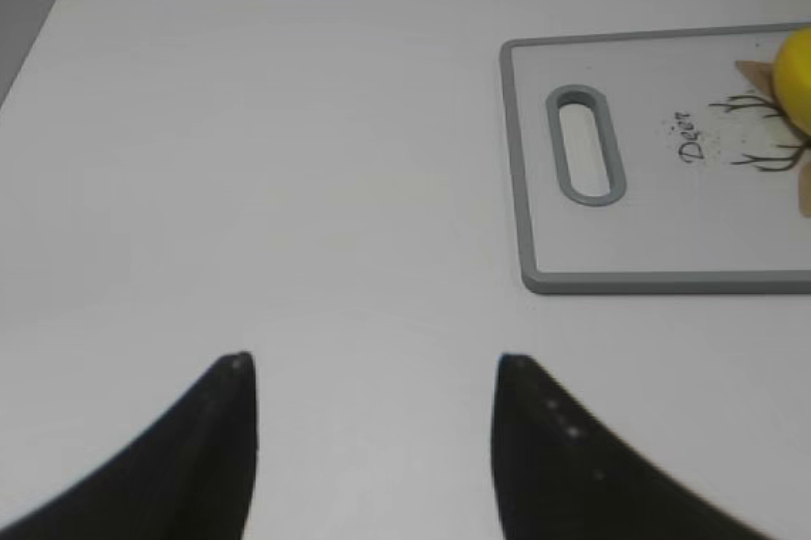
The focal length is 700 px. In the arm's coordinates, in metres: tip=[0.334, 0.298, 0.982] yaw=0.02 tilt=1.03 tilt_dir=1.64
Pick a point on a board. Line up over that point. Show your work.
Board: pixel (655, 242)
Where the gripper would land: below the picture
Error right in the picture ≈ 0.149 m
Error up in the picture ≈ 0.192 m
Picture right, in the arm's axes = (cos(yaw), sin(yaw)) = (cos(0.02), sin(0.02)) = (1.000, 0.020)
Picture up, in the arm's axes = (-sin(yaw), cos(yaw)) = (-0.020, 1.000)
Move = error right × picture right + error up × picture up = 0.149 × (1.000, 0.020) + 0.192 × (-0.020, 1.000) = (0.145, 0.195) m
Goal = tip + move = (0.334, 0.298) + (0.145, 0.195) = (0.479, 0.493) m
Length of the move = √(0.145² + 0.195²) = 0.243 m
Already lined up (within 0.02 m)? 0.243 ≥ 0.02, so no
